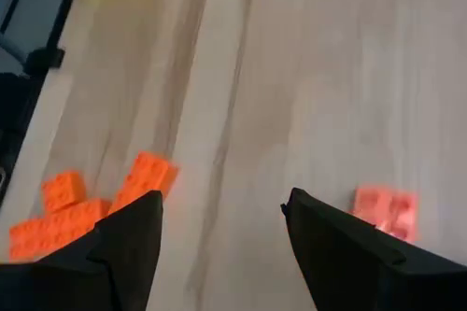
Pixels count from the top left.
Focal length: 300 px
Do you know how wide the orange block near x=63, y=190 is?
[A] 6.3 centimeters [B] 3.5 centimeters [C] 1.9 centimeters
B

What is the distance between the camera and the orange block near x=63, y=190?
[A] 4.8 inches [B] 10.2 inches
B

